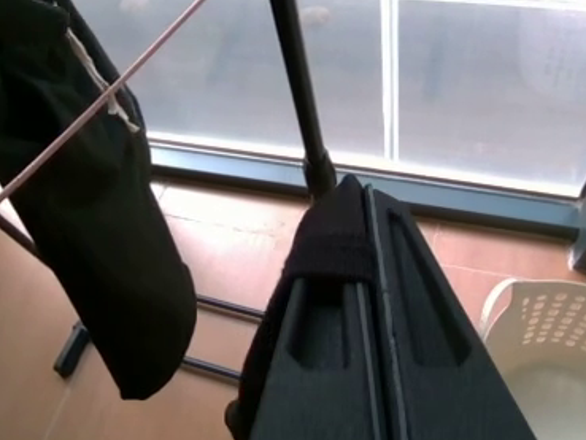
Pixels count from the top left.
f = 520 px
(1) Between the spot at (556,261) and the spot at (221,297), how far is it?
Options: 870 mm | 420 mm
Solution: 870 mm
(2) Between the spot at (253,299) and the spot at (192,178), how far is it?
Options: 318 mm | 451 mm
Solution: 451 mm
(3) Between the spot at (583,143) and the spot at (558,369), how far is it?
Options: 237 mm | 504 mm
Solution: 504 mm
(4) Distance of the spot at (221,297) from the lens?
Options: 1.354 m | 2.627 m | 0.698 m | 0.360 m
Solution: 1.354 m
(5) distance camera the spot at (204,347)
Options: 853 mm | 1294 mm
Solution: 1294 mm
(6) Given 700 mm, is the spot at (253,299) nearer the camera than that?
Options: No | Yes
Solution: No
